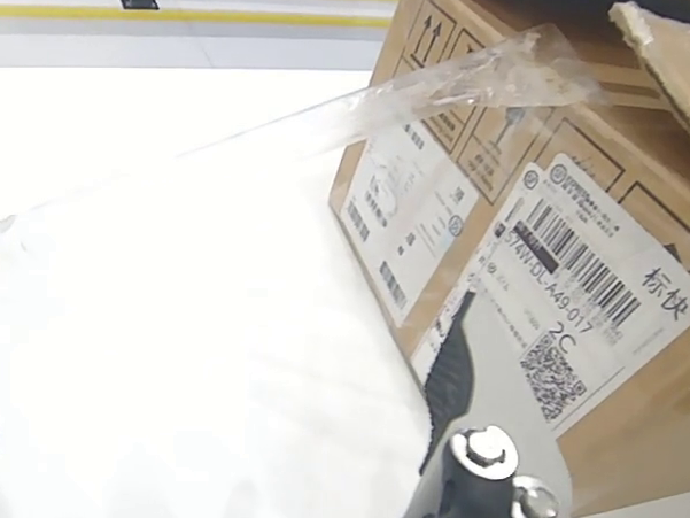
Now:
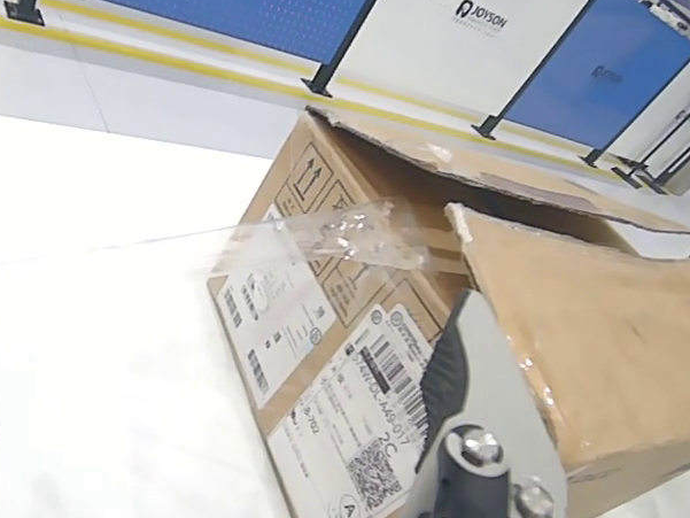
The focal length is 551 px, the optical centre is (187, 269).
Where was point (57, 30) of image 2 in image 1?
[172, 11]
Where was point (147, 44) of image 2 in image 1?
[263, 4]
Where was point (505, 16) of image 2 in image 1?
out of view
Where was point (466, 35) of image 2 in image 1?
out of view
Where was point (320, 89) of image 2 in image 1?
hidden
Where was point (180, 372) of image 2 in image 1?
[302, 295]
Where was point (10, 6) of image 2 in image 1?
out of view
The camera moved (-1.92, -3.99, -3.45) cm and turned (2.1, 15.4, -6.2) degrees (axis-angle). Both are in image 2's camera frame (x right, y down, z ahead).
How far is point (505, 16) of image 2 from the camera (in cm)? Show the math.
Match in image 1: out of view, so can't triangulate
Estimated depth ≈ 279.0 cm
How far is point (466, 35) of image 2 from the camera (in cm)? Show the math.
Match in image 1: out of view, so can't triangulate
Estimated depth ≈ 282.3 cm
